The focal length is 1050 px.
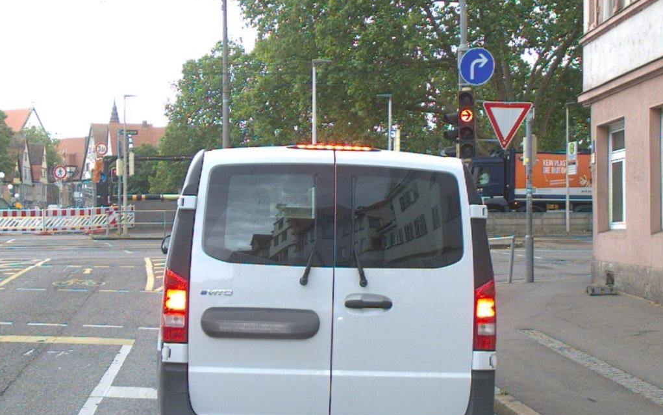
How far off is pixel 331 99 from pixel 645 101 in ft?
108

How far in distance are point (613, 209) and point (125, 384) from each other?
12.4 meters

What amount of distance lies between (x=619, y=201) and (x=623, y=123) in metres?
1.42

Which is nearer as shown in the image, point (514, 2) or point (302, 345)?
point (302, 345)

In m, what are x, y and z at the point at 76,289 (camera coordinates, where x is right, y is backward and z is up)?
(-4.39, -17.81, -1.35)

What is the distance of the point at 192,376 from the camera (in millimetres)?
5333

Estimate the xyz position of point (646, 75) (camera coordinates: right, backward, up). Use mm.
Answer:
(4855, -16509, 1938)

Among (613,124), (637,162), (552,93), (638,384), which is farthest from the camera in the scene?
(552,93)

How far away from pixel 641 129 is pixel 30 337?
10.2 meters

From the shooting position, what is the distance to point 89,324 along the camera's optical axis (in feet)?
43.3

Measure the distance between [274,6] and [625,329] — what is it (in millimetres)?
33781

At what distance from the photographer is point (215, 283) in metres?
5.38

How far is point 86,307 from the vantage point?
595 inches

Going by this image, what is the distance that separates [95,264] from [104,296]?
26.0 ft

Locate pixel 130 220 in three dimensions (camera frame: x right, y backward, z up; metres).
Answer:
(-9.10, -47.05, -0.56)

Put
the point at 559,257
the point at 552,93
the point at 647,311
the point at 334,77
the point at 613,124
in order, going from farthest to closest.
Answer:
the point at 552,93 → the point at 334,77 → the point at 559,257 → the point at 613,124 → the point at 647,311

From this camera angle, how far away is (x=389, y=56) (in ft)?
139

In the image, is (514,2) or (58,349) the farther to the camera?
(514,2)

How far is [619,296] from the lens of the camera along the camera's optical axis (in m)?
17.1

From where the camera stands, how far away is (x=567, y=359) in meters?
10.8

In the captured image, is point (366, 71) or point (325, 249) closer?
point (325, 249)

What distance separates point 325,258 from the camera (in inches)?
214

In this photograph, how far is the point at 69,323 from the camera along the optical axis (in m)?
13.3
